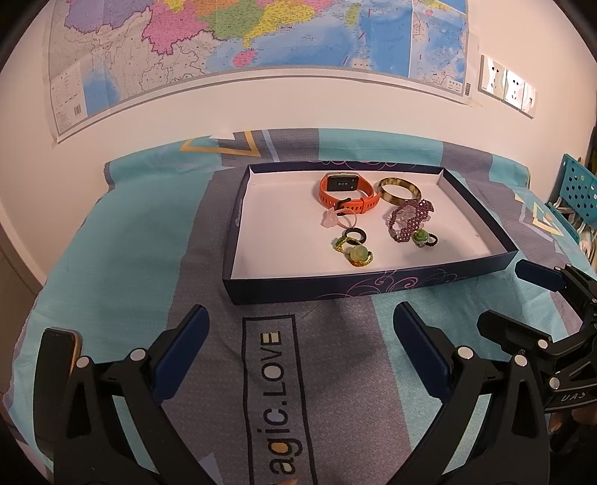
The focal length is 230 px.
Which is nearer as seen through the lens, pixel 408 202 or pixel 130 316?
pixel 130 316

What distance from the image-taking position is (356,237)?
0.733ft

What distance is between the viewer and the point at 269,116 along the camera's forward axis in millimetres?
341

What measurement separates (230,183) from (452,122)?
435mm

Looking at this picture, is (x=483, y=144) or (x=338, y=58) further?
(x=483, y=144)

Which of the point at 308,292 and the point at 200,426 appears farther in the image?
the point at 308,292

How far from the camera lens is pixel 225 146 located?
350 mm

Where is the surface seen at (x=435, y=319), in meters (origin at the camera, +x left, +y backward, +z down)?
(-0.111, -0.156, 0.065)

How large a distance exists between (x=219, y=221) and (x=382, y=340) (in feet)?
0.659

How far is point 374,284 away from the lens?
165 millimetres

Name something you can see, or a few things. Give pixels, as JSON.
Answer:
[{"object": "map", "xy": [242, 41]}, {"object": "teal perforated bin", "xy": [578, 190]}, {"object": "pink flower ring", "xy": [332, 220]}, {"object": "black ring", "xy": [355, 235]}, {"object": "purple bead bracelet", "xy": [409, 220]}, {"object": "phone", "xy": [56, 376]}]

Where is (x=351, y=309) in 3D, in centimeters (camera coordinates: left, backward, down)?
(-3.9, -16.9, 5.3)

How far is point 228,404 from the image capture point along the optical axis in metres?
0.113

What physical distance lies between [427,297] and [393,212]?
101 mm

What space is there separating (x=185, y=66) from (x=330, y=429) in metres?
0.475

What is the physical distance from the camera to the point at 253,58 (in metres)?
0.268

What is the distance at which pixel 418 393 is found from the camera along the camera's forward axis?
4.53 inches

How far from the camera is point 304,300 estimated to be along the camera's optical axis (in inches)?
6.84
